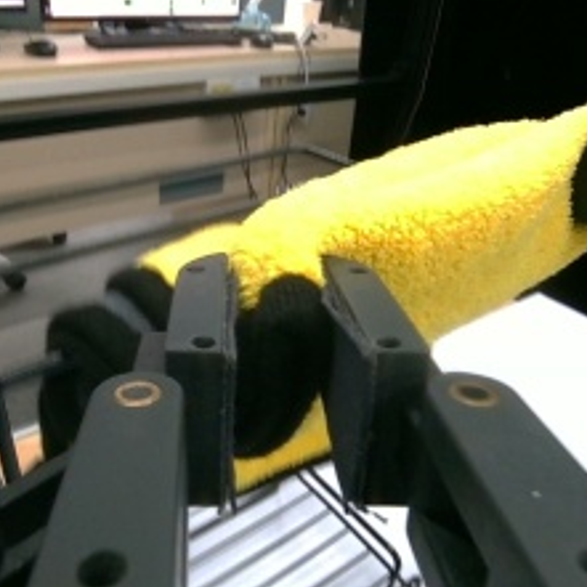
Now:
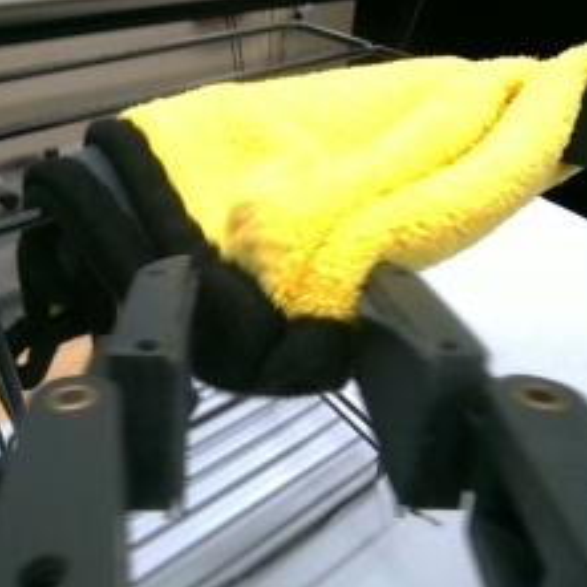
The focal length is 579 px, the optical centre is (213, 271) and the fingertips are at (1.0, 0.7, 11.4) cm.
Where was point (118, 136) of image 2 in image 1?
[135, 279]
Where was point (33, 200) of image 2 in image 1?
[58, 343]
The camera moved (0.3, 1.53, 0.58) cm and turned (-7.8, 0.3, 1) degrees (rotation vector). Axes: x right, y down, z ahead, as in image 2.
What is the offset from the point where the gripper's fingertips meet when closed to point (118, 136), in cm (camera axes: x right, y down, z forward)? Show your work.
Match in image 1: (135, 279)
Lens distortion: small
With the camera's turn undone = (135, 279) rotated by (7.8, -0.3, -1) degrees = (131, 201)
Disparity in y = 201 − 136 = 65 px
Pixels from centre = 201 − 271 = -70 px
Depth = (focal length × move down − pixels from centre × move ahead) ÷ disparity = (579 × 1.53 − (-70) × 0.58) ÷ 65 = (885.87 − (-40.6)) ÷ 65 = 926.47 ÷ 65 = 14.3 cm
Right of the camera = (x − centre x) × depth ÷ focal length = (118 − 213) × 14.3 ÷ 579 = -2.3 cm
Down from the camera = (y − centre y) × depth ÷ focal length = (136 − 271) × 14.3 ÷ 579 = -3.3 cm
Offset = (right, down, depth) − fingertips = (-2.3, -3.3, 14.3) − (1.0, 0.7, 11.4) = (-3.3, -4.0, 2.9) cm
Between the fingers? no
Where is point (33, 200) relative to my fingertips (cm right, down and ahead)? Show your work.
Match in image 1: (58, 343)
Lens distortion: small
With the camera's turn undone = (58, 343) rotated by (7.8, -0.3, -1) degrees = (57, 267)
Disparity in y = 267 − 200 = 67 px
Pixels from centre = 267 − 271 = -4 px
Depth = (focal length × move down − pixels from centre × move ahead) ÷ disparity = (579 × 1.53 − (-4) × 0.58) ÷ 67 = (885.87 − (-2.32)) ÷ 67 = 888.19 ÷ 67 = 13.3 cm
Right of the camera = (x − centre x) × depth ÷ focal length = (33 − 213) × 13.3 ÷ 579 = -4.1 cm
Down from the camera = (y − centre y) × depth ÷ focal length = (200 − 271) × 13.3 ÷ 579 = -1.6 cm
Offset = (right, down, depth) − fingertips = (-4.1, -1.6, 13.3) − (1.0, 0.7, 11.4) = (-5.1, -2.3, 1.9) cm
Between the fingers? no
